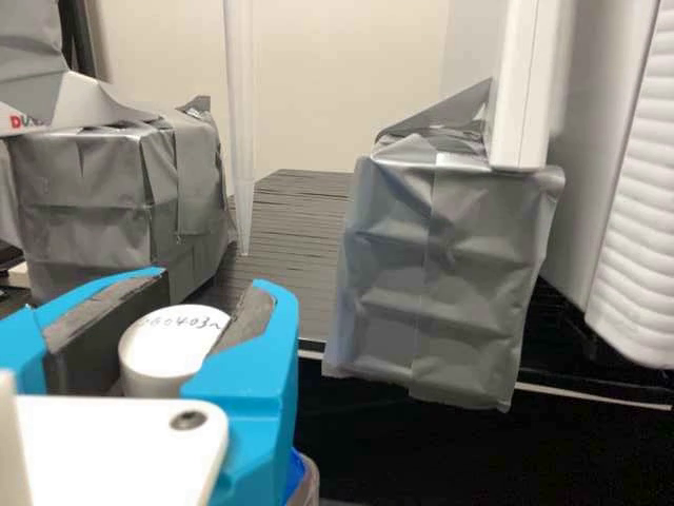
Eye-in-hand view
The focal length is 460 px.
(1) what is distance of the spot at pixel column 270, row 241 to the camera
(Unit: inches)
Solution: About 17.1in.
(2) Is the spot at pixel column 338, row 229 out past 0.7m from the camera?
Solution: No
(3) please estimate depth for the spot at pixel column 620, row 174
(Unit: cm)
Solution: Somewhere near 18.9cm.
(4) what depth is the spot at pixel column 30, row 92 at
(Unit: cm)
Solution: About 26.2cm from the camera.
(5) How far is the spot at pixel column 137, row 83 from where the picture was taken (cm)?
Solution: That's 101.3cm.
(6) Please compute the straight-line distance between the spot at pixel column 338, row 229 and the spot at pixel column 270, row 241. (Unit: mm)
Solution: That's roughly 78mm.
